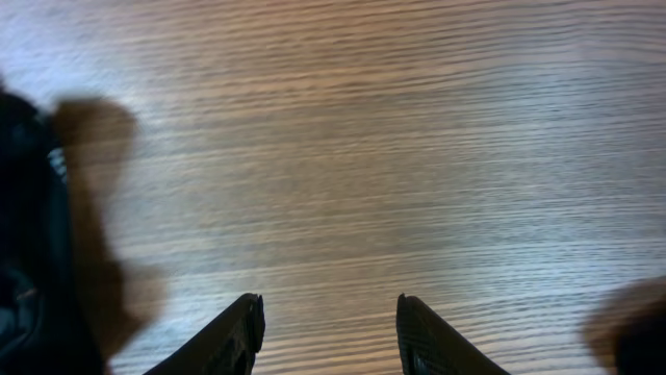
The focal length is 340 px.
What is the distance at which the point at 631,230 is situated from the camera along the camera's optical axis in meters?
0.185

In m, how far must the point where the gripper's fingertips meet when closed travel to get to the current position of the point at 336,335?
0.111

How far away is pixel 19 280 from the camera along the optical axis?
0.478 feet

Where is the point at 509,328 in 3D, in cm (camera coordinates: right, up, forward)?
(10.6, -8.4, 19.7)

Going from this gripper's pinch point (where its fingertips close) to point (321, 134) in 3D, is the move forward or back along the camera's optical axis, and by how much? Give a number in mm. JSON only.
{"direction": "forward", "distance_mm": 71}

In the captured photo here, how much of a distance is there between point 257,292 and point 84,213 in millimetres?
97

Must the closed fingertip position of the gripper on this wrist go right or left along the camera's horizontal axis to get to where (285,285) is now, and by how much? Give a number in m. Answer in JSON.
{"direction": "left", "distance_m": 0.024}

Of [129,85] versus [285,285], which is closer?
[129,85]

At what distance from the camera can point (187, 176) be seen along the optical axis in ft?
0.550

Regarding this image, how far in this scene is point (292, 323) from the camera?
0.622ft

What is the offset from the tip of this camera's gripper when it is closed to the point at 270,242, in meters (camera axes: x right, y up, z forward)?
(-0.031, 0.006, 0.083)

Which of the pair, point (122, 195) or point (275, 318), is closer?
point (122, 195)

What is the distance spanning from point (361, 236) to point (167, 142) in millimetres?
108

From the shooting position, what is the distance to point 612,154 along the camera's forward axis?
17.5cm

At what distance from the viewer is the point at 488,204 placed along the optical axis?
178 mm

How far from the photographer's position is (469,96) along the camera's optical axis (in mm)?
164

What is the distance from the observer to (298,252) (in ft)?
0.589

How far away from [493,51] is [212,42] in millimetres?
132

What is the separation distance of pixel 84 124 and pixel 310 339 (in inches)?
6.34

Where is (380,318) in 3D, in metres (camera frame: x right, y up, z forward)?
(0.029, -0.075, 0.191)

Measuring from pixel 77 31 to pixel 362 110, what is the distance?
0.134 metres

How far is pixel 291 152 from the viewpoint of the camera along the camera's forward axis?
0.167 metres

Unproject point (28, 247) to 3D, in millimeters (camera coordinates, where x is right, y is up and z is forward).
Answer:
(-135, -27, 149)

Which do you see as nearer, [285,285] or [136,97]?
[136,97]

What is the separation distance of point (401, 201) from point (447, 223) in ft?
0.094
